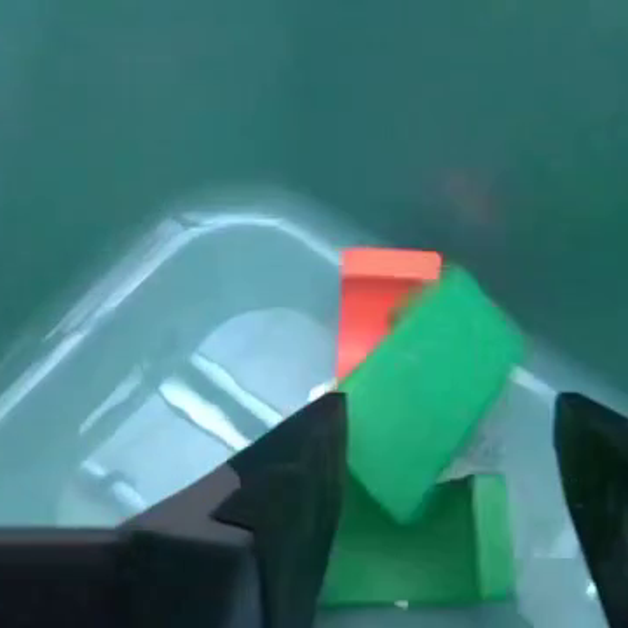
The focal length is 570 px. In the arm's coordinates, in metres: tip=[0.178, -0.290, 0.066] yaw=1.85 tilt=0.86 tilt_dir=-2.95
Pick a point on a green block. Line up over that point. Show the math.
Green block: at (430, 393)
Going straight down, the gripper lands at: (439, 437)
Gap right in the picture ≈ -0.001 m
Gap up in the picture ≈ 0.010 m
Picture right, in the arm's axes = (cos(yaw), sin(yaw)) = (cos(1.85), sin(1.85)) = (-0.276, 0.961)
Picture up, in the arm's axes = (-sin(yaw), cos(yaw)) = (-0.961, -0.276)
Move = gap right × picture right + gap up × picture up = -0.001 × (-0.276, 0.961) + 0.010 × (-0.961, -0.276) = (-0.009, -0.004) m
Target = tip + move = (0.178, -0.290) + (-0.009, -0.004) = (0.169, -0.294) m
Length of the move = √((-0.009)² + (-0.004)²) = 0.010 m
Lined up already (within 0.02 m)? 0.010 < 0.02, so yes
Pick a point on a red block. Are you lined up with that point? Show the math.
Red block: at (386, 306)
Going straight down, the gripper lands at: (439, 437)
Gap right in the picture ≈ -0.011 m
Gap up in the picture ≈ 0.038 m
Picture right, in the arm's axes = (cos(yaw), sin(yaw)) = (cos(1.85), sin(1.85)) = (-0.276, 0.961)
Picture up, in the arm's axes = (-sin(yaw), cos(yaw)) = (-0.961, -0.276)
Move = gap right × picture right + gap up × picture up = -0.011 × (-0.276, 0.961) + 0.038 × (-0.961, -0.276) = (-0.033, -0.021) m
Target = tip + move = (0.178, -0.290) + (-0.033, -0.021) = (0.145, -0.311) m
Length of the move = √((-0.033)² + (-0.021)²) = 0.039 m
Lined up (within 0.02 m)? 0.039 ≥ 0.02, so no
